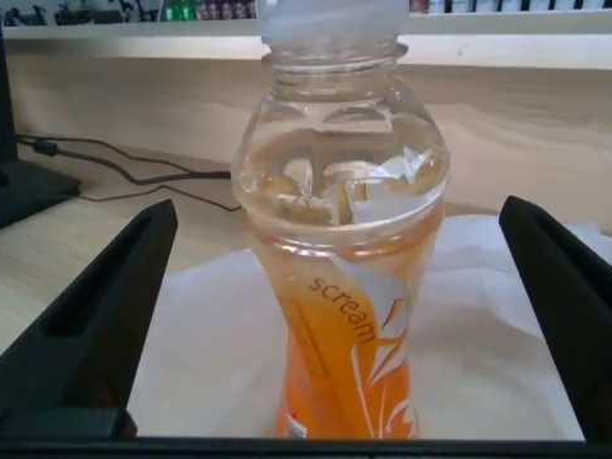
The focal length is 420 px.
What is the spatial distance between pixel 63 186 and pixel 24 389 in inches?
17.10

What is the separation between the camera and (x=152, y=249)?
0.102 m

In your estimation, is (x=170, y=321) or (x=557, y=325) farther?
(x=170, y=321)

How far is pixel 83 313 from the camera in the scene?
8.3 cm

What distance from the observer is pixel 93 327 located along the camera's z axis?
3.03 inches

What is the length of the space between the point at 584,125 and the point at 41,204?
1.576 ft

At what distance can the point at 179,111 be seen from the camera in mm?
488

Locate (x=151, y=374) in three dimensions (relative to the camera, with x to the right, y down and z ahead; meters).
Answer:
(-0.088, 0.082, 0.233)

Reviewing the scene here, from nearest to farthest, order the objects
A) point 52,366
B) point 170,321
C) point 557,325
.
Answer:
1. point 52,366
2. point 557,325
3. point 170,321

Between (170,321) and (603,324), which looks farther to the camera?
(170,321)

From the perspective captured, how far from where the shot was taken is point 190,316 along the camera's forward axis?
0.882 ft

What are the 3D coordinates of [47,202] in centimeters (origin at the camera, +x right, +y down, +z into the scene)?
(-25.9, -2.7, 41.3)

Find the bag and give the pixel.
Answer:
(211, 319)

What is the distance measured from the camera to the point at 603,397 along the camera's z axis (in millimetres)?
77

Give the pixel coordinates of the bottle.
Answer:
(338, 293)

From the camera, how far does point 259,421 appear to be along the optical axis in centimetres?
20.6

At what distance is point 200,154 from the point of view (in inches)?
19.92

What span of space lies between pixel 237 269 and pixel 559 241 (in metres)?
0.234

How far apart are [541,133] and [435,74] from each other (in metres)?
0.092
